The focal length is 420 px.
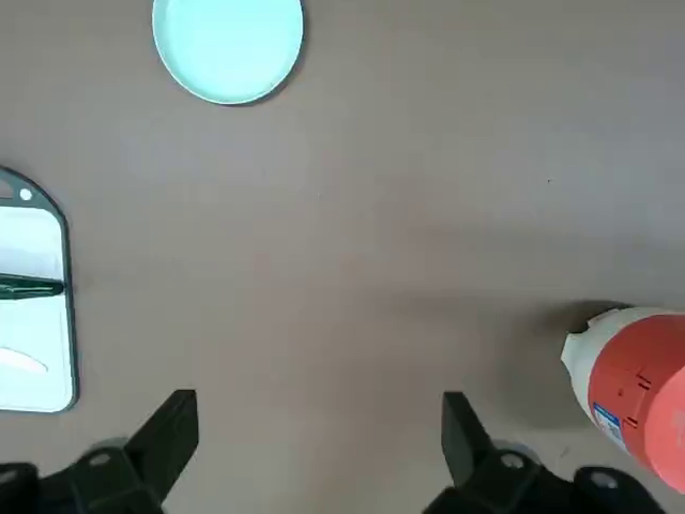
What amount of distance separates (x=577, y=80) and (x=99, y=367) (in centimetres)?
76.1

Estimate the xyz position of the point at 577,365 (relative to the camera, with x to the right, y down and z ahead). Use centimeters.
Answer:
(29.8, 13.1, 52.7)

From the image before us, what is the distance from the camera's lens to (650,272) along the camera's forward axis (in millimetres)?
554

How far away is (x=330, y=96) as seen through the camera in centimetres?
52.7

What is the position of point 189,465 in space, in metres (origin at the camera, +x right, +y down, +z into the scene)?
(-0.236, 0.309, 0.629)

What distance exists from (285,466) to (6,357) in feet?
1.44

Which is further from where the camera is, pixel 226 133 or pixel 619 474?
pixel 226 133

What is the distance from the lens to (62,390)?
607 millimetres

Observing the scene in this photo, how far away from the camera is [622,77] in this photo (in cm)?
51.2

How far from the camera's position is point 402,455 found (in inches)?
24.20

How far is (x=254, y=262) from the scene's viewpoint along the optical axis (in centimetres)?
56.9

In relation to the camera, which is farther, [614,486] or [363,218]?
[363,218]

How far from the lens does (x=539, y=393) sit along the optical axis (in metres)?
0.59

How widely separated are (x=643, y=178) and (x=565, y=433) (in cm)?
37.0

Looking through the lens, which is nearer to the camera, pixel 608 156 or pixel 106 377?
pixel 608 156

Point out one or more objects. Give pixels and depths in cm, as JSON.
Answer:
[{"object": "label", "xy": [606, 421], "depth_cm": 46.3}]

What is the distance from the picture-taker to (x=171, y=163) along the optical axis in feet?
1.80

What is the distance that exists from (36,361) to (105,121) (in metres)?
0.36
